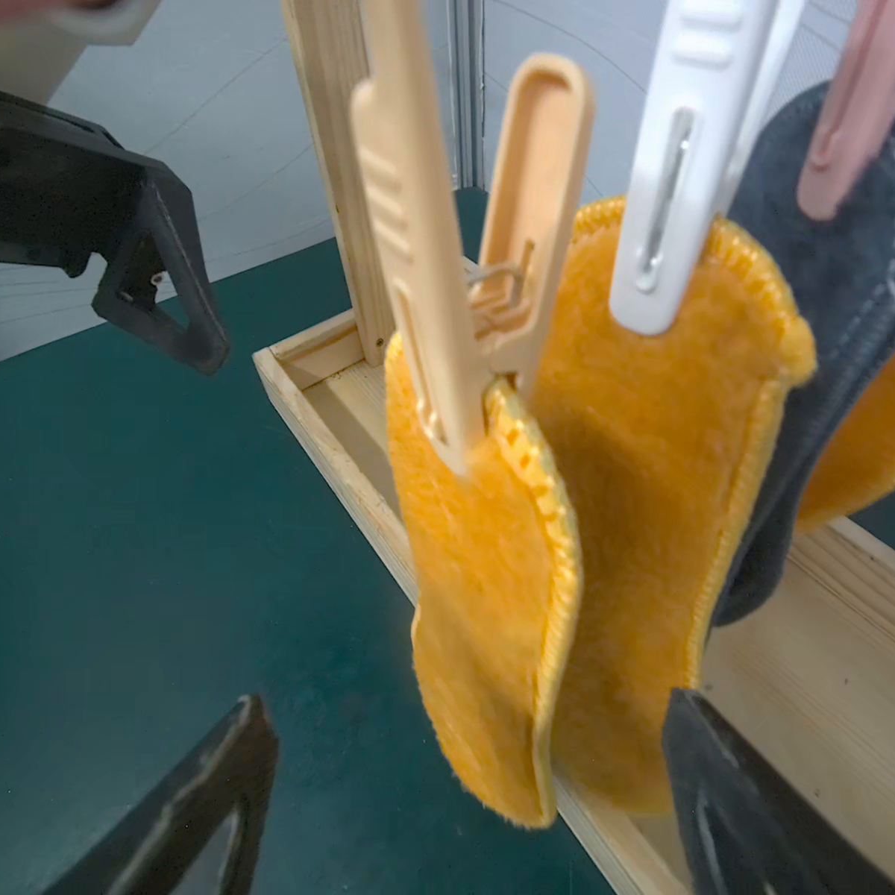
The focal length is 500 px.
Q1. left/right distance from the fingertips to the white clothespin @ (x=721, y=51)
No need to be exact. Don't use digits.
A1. right: four centimetres

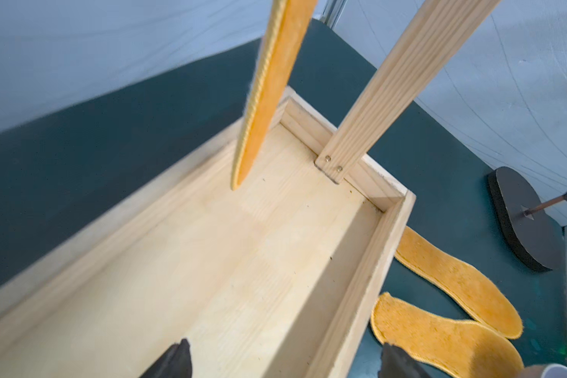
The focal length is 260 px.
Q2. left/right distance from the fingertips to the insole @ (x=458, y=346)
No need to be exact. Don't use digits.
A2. right: twenty-two centimetres

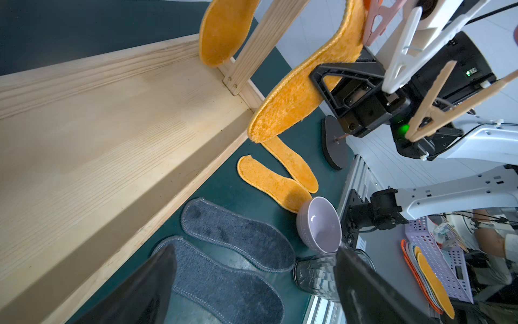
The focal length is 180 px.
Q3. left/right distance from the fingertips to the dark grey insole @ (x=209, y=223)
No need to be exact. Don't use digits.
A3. left: eight centimetres

